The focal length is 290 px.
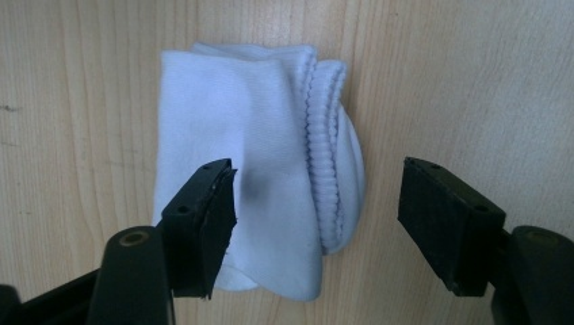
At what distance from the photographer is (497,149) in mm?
123

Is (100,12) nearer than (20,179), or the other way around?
(100,12)

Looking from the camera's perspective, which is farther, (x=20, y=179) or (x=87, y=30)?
(x=20, y=179)

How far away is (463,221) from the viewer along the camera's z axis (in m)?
0.068

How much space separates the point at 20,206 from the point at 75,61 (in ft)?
0.326

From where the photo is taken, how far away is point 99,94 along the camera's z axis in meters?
0.151

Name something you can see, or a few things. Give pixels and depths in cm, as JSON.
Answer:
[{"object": "folded white sock", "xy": [263, 169], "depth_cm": 11.0}]

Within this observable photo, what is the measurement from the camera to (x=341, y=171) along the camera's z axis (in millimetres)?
111

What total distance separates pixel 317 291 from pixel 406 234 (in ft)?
0.173

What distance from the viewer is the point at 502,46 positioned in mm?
114

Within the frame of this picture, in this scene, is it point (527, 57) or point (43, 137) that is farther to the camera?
point (43, 137)

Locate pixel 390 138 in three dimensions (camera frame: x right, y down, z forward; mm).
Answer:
(46, -11, 130)

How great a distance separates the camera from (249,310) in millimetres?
166

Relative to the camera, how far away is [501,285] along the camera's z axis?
0.211ft

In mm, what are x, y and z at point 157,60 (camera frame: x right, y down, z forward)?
(-63, -50, 141)

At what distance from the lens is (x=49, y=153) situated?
6.52 inches

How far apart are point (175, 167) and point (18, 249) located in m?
0.156

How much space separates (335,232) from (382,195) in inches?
1.42
